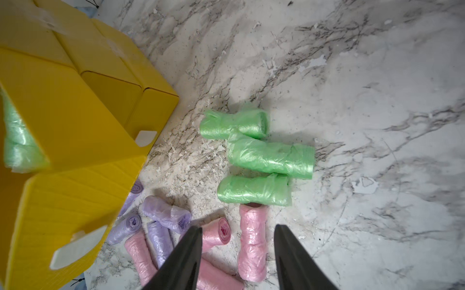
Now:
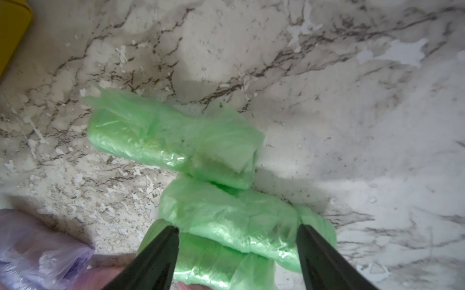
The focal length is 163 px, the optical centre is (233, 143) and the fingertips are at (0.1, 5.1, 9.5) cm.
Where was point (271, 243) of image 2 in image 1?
[281, 161]
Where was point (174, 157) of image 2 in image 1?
[231, 128]
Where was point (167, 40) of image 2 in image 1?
[224, 91]
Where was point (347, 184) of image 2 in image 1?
[320, 127]
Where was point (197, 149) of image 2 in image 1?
[239, 122]
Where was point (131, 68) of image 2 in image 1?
[211, 106]
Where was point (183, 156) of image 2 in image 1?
[234, 126]
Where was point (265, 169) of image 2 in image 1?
[275, 133]
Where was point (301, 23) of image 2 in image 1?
[272, 67]
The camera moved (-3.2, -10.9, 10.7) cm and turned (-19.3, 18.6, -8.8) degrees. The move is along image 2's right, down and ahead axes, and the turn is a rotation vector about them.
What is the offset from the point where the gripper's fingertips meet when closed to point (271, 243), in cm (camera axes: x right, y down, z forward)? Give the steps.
Match in image 1: (281, 161)
Lens distortion: small
With the camera's turn undone = (281, 161) rotated by (19.3, -18.6, 8.8) degrees = (228, 108)
Shift in y = 108 - 243 = -135 px
Pixels from centre = 108 - 143 = -35 px
Depth = (focal length × move down - pixels from centre × move ahead) / shift = (163 × (-10.9) - (-35) × 10.7) / (-135) = (-1776.7 - (-374.5)) / (-135) = -1402.2 / (-135) = 10.4 cm
Right of the camera ≈ 2.4 cm
Down from the camera ≈ 6.0 cm
Offset = (right, down, depth) - fingertips = (2.4, 6.0, 10.4) - (0.1, 5.1, 9.5) = (2.3, 0.9, 0.9) cm
Is that point where the fingertips would close? maybe
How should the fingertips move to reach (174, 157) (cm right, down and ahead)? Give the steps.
Match in image 1: (231, 128)
Lens distortion: small
With the camera's turn undone = (231, 128) rotated by (19.3, -18.6, 8.8) degrees = (180, 61)
Shift in y = 61 - 157 = -96 px
Pixels from centre = 61 - 143 = -82 px
Depth = (focal length × move down - pixels from centre × move ahead) / shift = (163 × (-10.9) - (-82) × 10.7) / (-96) = (-1776.7 - (-877.4)) / (-96) = -899.3 / (-96) = 9.4 cm
Right of the camera = (x - centre x) × depth / focal length = (174 - 233) × 9.4 / 163 = -3.4 cm
Down from the camera = (y - centre y) × depth / focal length = (157 - 143) × 9.4 / 163 = 0.8 cm
Offset = (right, down, depth) - fingertips = (-3.4, 0.8, 9.4) - (0.1, 5.1, 9.5) = (-3.5, -4.3, -0.1) cm
Is that point where the fingertips would close? no
